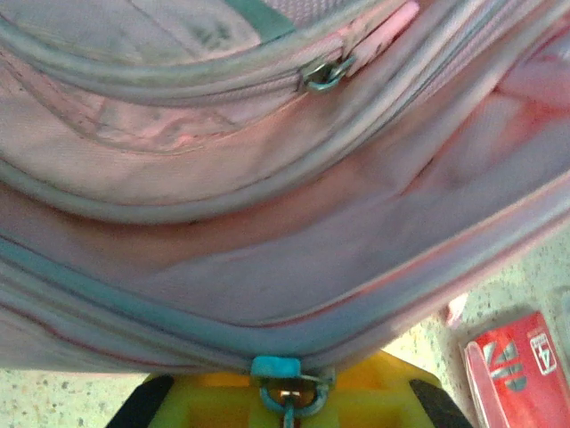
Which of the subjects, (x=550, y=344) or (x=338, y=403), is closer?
(x=338, y=403)

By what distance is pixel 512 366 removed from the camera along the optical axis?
0.702ft

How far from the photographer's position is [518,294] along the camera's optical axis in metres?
0.237

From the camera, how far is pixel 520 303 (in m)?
0.235

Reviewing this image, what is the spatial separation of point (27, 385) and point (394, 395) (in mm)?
176

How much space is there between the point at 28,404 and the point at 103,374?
0.032 meters

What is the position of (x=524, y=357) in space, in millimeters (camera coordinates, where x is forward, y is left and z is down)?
(217, -152, 91)

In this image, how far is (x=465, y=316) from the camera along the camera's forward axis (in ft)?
0.730

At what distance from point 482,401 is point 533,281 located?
96 mm

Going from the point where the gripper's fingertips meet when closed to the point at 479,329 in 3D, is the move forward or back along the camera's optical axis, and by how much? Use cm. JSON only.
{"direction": "forward", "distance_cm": 13.0}

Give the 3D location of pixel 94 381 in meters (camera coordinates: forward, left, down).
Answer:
(0.163, 0.091, 0.080)

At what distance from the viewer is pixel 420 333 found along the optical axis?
0.695 ft

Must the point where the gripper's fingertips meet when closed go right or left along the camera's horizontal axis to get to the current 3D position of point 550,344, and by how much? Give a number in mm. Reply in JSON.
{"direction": "right", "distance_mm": 176}

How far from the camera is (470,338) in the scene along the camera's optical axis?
22.0 cm

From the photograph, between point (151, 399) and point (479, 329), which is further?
point (479, 329)

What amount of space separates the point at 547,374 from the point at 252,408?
24.7cm

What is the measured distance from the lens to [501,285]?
235mm

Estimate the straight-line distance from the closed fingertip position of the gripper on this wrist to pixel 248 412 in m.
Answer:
0.037

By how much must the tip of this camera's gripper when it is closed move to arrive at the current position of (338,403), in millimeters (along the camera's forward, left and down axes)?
(-36, -8, -3)

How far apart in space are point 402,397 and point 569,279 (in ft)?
0.890

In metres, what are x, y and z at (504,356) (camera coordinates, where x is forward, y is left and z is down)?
(0.215, -0.137, 0.089)

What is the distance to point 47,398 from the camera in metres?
0.158

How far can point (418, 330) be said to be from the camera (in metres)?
0.212

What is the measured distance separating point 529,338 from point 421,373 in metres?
0.211
